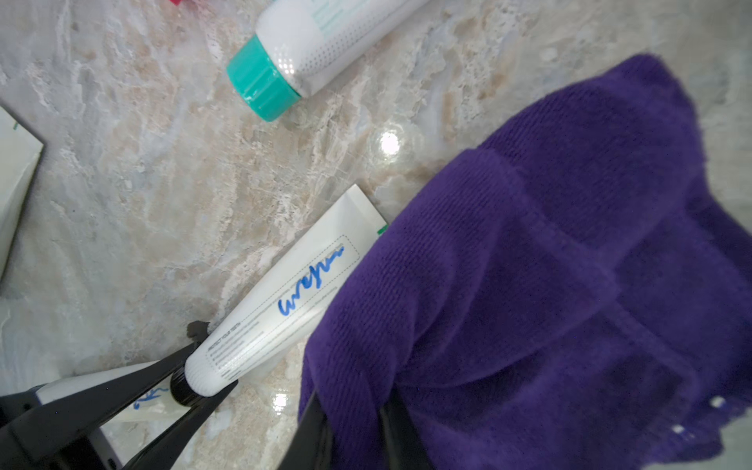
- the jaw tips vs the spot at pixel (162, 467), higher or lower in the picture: higher
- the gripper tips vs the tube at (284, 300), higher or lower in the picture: lower
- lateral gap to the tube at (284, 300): left 4.3 centimeters
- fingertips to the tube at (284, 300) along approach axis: 5.0 centimeters
